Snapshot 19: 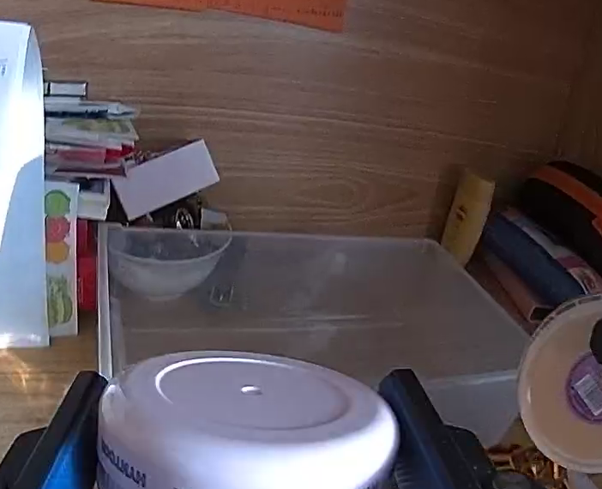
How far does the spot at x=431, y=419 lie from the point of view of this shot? 4 in.
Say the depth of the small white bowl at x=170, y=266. 14 in.
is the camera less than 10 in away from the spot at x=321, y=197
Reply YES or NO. NO.
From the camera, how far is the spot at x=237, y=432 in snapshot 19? 3 in.
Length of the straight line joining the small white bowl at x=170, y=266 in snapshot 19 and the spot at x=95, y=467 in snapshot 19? 11 in.
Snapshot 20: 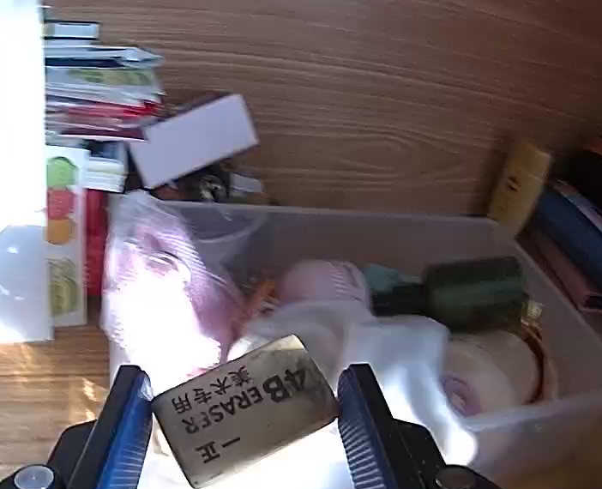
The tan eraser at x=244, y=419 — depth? 5 in.
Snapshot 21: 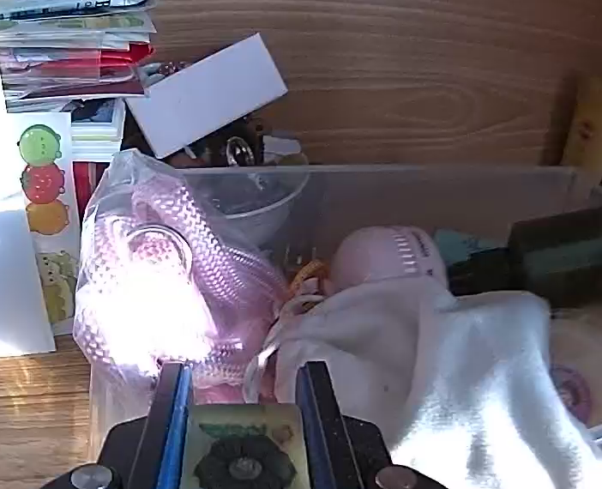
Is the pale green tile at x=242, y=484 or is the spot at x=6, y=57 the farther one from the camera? The spot at x=6, y=57.
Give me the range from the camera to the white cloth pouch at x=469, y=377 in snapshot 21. 4 in.
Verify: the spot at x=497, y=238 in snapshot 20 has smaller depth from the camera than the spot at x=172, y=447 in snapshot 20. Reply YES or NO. NO.
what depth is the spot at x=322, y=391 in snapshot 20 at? 5 in.
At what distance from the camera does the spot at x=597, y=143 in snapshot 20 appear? 19 in.
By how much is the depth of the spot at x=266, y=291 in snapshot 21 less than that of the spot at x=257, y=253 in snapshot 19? 8 in.
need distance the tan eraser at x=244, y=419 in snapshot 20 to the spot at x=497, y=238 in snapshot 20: 11 in.
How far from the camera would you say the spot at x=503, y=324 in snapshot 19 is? 13 in.
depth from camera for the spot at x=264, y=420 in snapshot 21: 4 in.
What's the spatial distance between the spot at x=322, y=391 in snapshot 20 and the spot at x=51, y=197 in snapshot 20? 7 in.
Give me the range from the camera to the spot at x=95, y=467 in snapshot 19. 4 in.
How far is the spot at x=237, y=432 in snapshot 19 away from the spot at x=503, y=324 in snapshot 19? 12 in.
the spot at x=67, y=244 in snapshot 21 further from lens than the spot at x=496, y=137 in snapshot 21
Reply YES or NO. NO.
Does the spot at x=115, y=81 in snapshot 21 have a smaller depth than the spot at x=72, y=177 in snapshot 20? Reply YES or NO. YES.
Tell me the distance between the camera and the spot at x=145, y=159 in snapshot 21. 6 in.
